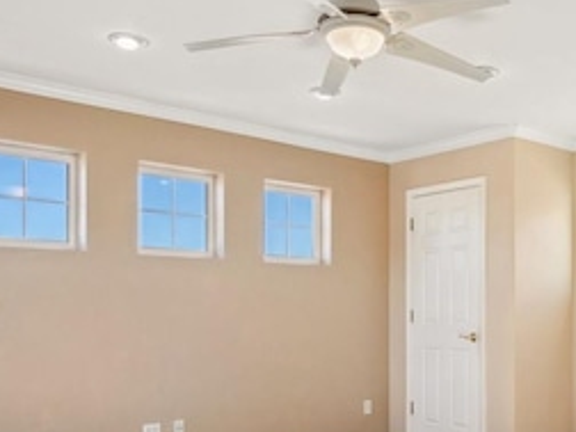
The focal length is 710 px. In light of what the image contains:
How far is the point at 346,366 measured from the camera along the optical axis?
591 cm

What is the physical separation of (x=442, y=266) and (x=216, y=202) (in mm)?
1918

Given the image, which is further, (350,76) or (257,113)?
(257,113)

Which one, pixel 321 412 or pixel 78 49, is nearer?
pixel 78 49

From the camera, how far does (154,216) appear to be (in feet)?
17.1

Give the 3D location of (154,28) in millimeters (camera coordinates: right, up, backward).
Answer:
(-638, 912, -3856)

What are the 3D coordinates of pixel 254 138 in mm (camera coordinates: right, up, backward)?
(-220, 570, -5675)

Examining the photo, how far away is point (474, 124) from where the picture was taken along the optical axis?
5408 mm

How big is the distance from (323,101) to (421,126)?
955 mm

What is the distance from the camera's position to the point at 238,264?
5.46 meters

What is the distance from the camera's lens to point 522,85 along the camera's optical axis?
4443 millimetres

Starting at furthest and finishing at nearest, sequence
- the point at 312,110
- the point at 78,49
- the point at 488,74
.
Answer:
the point at 312,110 > the point at 78,49 > the point at 488,74

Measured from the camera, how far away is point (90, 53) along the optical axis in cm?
428

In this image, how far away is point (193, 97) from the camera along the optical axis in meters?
5.02

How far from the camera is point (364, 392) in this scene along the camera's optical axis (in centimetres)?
600

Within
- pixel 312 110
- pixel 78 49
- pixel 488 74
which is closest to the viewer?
pixel 488 74

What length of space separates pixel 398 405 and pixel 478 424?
0.90m

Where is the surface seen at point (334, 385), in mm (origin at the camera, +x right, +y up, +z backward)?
(405, -1423, -5821)

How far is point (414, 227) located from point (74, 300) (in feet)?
9.45

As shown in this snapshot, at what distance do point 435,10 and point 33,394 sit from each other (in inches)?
130

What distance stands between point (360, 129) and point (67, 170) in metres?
2.15

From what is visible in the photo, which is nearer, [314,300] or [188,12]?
[188,12]

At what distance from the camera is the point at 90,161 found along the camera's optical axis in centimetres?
493
